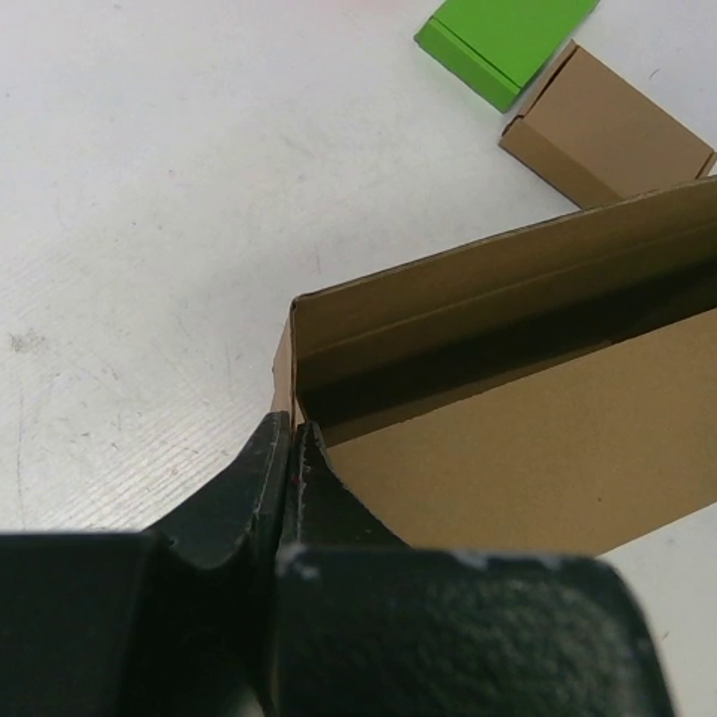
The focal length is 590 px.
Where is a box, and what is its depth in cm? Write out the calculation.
Position in the image: (586, 130)
Edge pixels: (569, 198), (646, 97)
Apparent size = √((646 - 569)² + (198 - 97)²) = 127 px
Actual size ≈ 9.2 cm
Distance from the camera = focal length × actual size / apparent size = 590 × 9.2 / 127 = 42.7 cm
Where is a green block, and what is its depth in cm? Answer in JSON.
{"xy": [496, 44], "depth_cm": 40.8}
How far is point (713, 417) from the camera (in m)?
0.20
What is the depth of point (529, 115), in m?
0.40
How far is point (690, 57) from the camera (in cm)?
46.2
